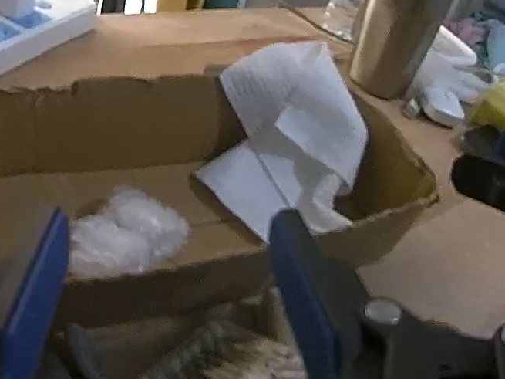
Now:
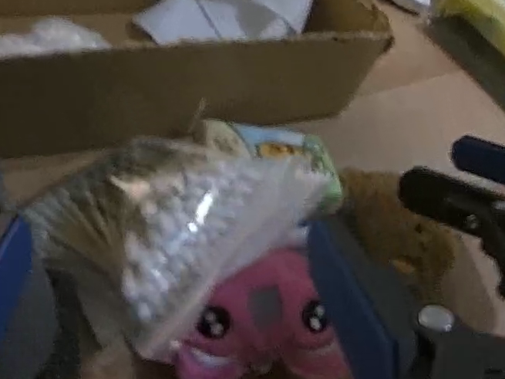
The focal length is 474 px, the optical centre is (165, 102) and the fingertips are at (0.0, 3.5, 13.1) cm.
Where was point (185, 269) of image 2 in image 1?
out of view
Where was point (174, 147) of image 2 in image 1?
[259, 346]
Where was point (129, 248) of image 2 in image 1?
out of view
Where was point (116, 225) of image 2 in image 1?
out of view
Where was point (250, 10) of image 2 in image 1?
[306, 163]
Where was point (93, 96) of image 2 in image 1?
[177, 286]
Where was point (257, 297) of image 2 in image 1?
out of view
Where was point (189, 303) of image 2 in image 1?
out of view
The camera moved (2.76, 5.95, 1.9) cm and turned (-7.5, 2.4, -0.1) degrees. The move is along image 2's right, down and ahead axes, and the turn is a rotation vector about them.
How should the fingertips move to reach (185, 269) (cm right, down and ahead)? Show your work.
In image 1: out of view, so can't triangulate
Estimated depth: about 13.5 cm
Right of the camera: about 0.6 cm
Down from the camera: about 5.0 cm
Offset = (right, down, depth) - fingertips = (0.6, 5.0, 13.5) - (0.0, 3.5, 13.1) = (0.6, 1.5, 0.4) cm
Between the fingers? maybe
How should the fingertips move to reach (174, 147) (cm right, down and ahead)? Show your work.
In image 1: (259, 346)
Lens distortion: too large to triangulate
Estimated depth: about 16.8 cm
Right of the camera = (x - centre x) * depth / focal length = (174 - 165) * 16.8 / 474 = 0.3 cm
Down from the camera = (y - centre y) * depth / focal length = (147 - 102) * 16.8 / 474 = 1.6 cm
Offset = (right, down, depth) - fingertips = (0.3, 1.6, 16.8) - (0.0, 3.5, 13.1) = (0.3, -1.9, 3.7) cm
Between the fingers? no
